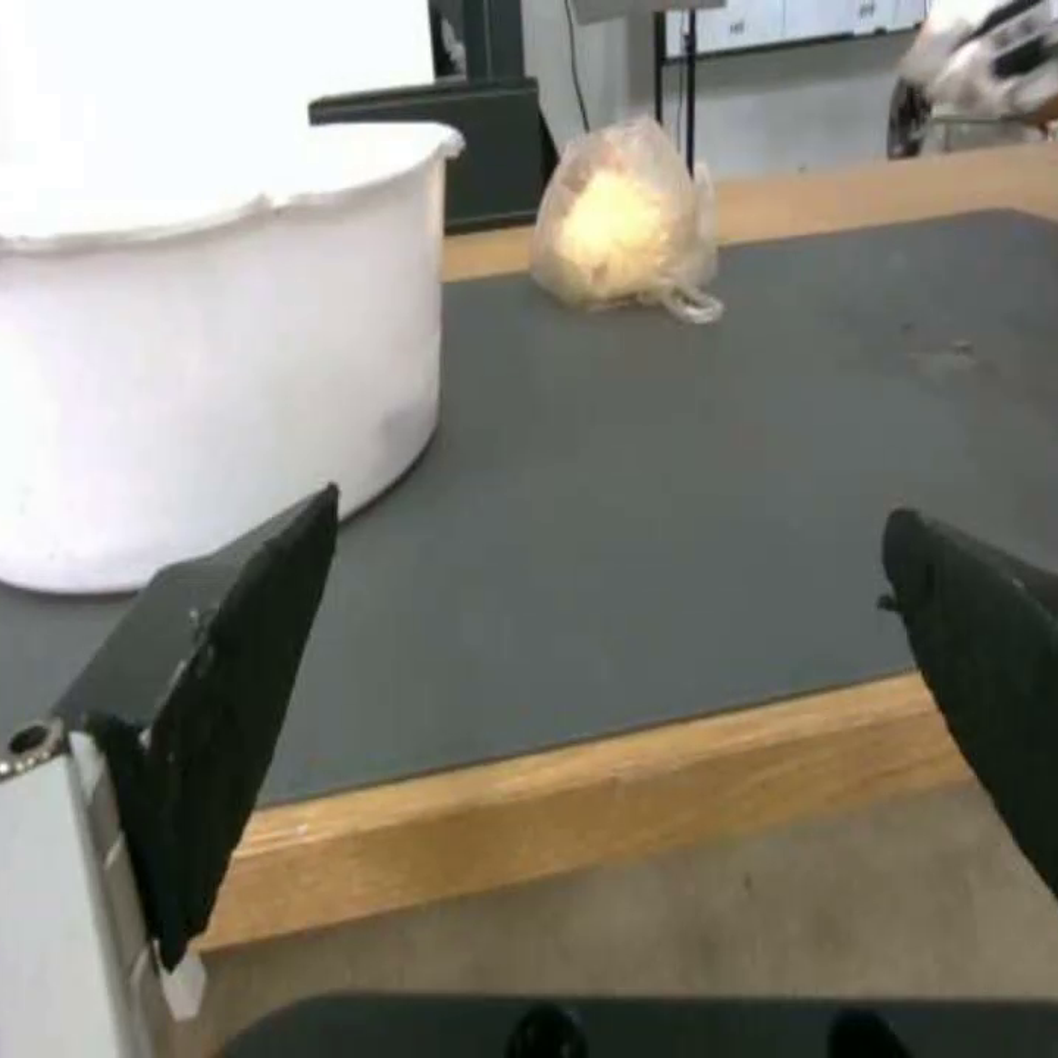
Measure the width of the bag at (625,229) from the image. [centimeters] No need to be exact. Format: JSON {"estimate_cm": 10}
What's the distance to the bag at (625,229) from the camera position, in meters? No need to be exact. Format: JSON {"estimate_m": 0.41}
